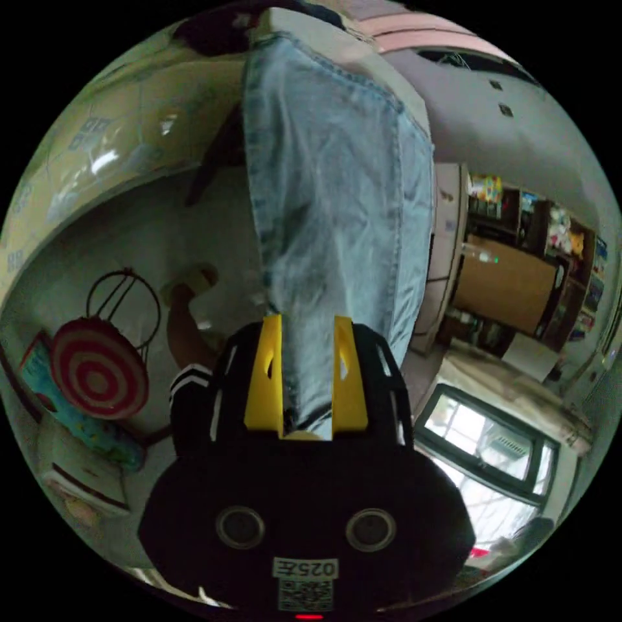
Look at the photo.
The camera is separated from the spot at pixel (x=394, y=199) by twenty-two centimetres.
